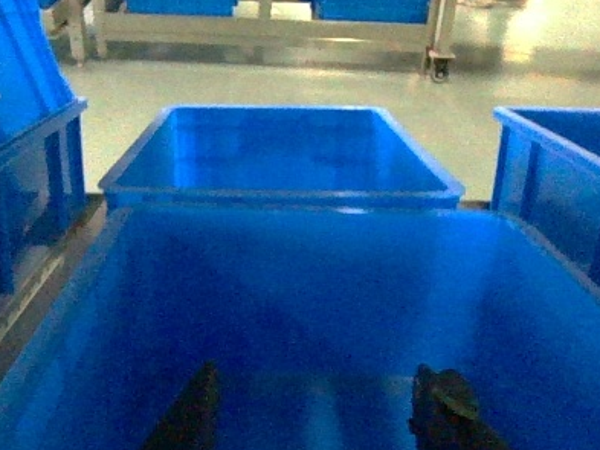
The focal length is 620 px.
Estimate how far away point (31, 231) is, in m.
0.719
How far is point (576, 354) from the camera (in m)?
0.365
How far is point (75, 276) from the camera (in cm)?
36.9
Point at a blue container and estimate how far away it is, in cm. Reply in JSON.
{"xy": [330, 157], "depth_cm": 90.8}
